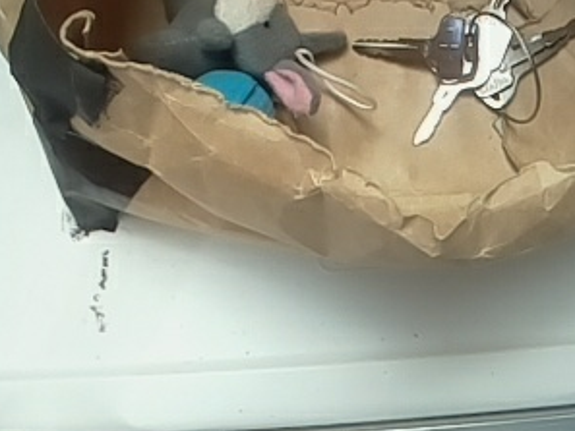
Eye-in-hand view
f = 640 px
- distance from camera to the white lid at pixel (x=355, y=337): 27.5cm
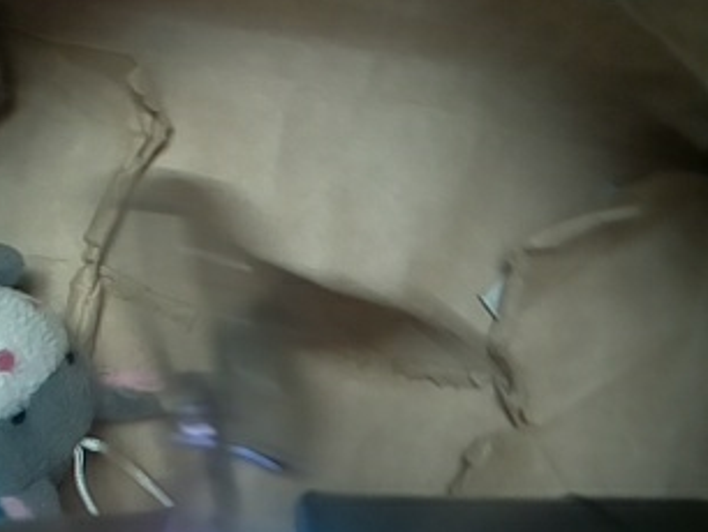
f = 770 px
- distance from camera to pixel (x=65, y=426): 14.9cm
